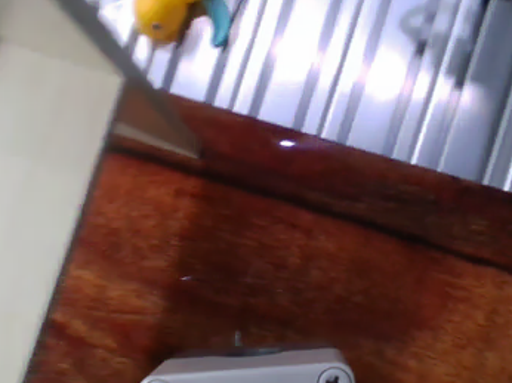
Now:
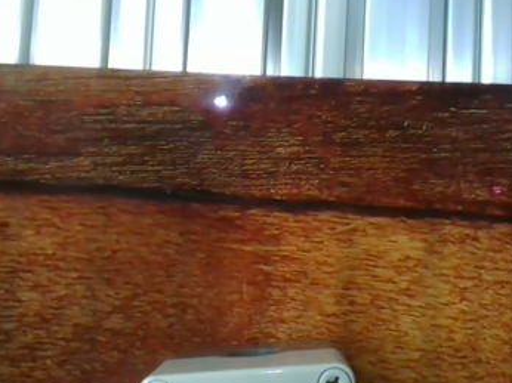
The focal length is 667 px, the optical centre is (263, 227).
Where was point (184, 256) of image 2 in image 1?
[404, 273]
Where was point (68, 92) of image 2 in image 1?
[360, 165]
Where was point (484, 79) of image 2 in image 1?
out of view
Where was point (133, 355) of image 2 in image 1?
[365, 320]
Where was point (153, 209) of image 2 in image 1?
[393, 242]
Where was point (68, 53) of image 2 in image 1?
[364, 143]
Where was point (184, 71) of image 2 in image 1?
[427, 169]
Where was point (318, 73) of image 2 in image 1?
[504, 188]
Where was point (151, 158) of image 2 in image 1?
[398, 214]
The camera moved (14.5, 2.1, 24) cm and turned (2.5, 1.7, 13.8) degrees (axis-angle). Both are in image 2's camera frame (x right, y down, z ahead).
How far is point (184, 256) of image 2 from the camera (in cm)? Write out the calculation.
Same point in image 1: (404, 273)
Lens distortion: small
With the camera's turn undone = (404, 273) rotated by (-2.5, -1.7, -13.8) degrees = (394, 269)
Parallax in x = 394 - 184 = 210 px
Pixels from centre = 394 - 263 = 131 px
Depth = (focal length * move right - pixels from centre * move ahead) / parallax = (667 * 14.5 - 131 * 24) / 210 = (9671.5 - 3144) / 210 = 6527.5 / 210 = 31.1 cm
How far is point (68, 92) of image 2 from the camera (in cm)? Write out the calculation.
Same point in image 1: (360, 165)
Lens distortion: small
With the camera's turn undone = (360, 165) rotated by (-2.5, -1.7, -13.8) degrees = (326, 175)
Parallax in x = 326 - 68 = 258 px
Pixels from centre = 326 - 263 = 63 px
Depth = (focal length * move right - pixels from centre * move ahead) / parallax = (667 * 14.5 - 63 * 24) / 258 = (9671.5 - 1512) / 258 = 8159.5 / 258 = 31.6 cm
